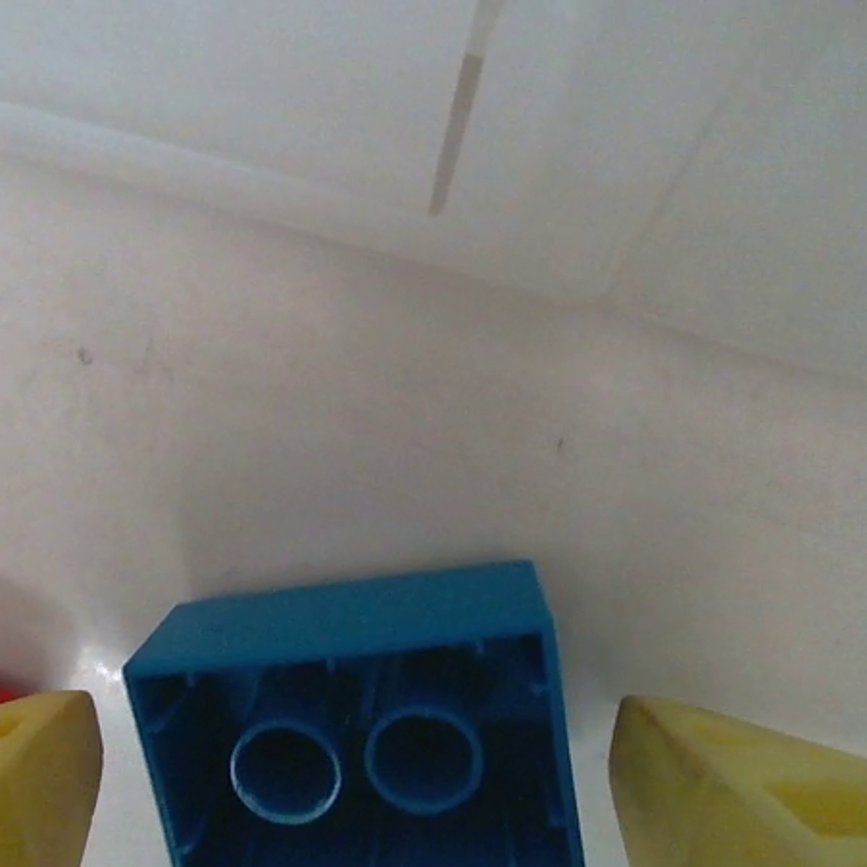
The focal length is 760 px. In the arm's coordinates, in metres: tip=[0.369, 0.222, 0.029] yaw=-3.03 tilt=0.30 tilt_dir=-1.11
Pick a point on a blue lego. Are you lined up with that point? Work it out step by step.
Blue lego: pixel (360, 735)
Spot straight below the gripper: (357, 731)
Offset right in the picture ≈ 0.001 m
Offset up in the picture ≈ 0.001 m
Picture right, in the arm's axes = (cos(yaw), sin(yaw)) = (cos(-3.03), sin(-3.03)) = (-0.994, -0.111)
Picture up, in the arm's axes = (-sin(yaw), cos(yaw)) = (0.111, -0.994)
Move = offset right * picture right + offset up * picture up = 0.001 * (-0.994, -0.111) + 0.001 * (0.111, -0.994) = (-0.001, -0.001) m
Goal = tip + move = (0.369, 0.222) + (-0.001, -0.001) = (0.368, 0.221) m
Length of the move = sqrt((-0.001)^2 + (-0.001)^2) = 0.001 m
Lined up (within 0.02 m)? 0.001 < 0.02, so yes
